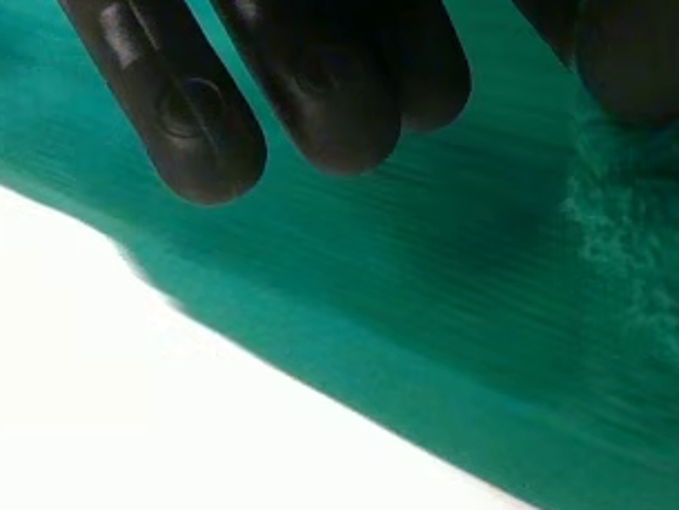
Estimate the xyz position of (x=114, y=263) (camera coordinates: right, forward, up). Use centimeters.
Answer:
(-6.4, 26.2, -0.2)

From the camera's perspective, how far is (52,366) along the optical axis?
276mm

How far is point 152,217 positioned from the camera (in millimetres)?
252

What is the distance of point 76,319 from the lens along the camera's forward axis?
0.271 meters

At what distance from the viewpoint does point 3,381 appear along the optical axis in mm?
291

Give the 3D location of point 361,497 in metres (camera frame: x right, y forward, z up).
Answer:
(0.006, 0.207, -0.056)

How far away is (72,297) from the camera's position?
274 millimetres

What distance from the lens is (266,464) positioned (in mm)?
223

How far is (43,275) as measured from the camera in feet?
0.929

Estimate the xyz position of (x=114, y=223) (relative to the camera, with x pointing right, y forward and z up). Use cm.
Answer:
(-6.5, 26.3, 1.0)

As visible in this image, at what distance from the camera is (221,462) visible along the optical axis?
0.231 metres

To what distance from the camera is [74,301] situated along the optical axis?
0.895 feet
